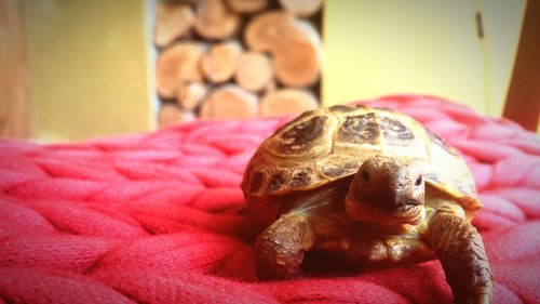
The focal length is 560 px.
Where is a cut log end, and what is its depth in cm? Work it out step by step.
Pixel: (287, 47)
Opposite edges: (258, 16), (318, 78)
Size in pixels = √((318 - 258)² + (78 - 16)²) = 86 px
Real size ≈ 11.3 cm
Depth = focal length · real size / size in pixels = 560 · 11.3 / 86 = 73.6 cm
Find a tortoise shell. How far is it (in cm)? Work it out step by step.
Pixel: (346, 153)
Opposite edges: (255, 153), (458, 155)
Size in pixels = √((458 - 255)² + (155 - 153)²) = 203 px
Real size ≈ 10.1 cm
Depth = focal length · real size / size in pixels = 560 · 10.1 / 203 = 27.9 cm
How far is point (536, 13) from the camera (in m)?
0.20
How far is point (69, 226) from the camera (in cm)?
27.7
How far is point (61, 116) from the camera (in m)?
0.82
